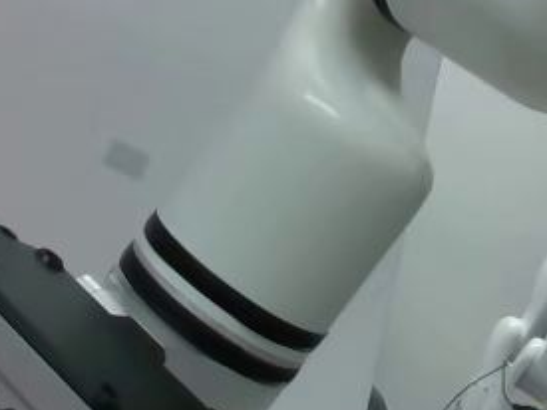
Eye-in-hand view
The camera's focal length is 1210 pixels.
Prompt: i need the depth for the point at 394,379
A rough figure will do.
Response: 254 cm

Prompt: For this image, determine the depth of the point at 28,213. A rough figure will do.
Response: 85 cm

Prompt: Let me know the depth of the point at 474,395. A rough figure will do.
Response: 206 cm

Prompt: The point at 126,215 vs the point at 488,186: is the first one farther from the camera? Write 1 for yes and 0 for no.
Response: 0

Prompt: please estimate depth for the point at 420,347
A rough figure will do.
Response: 256 cm

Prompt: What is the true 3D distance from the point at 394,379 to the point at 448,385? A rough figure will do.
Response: 12 cm

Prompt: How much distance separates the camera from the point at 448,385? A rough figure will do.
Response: 256 cm

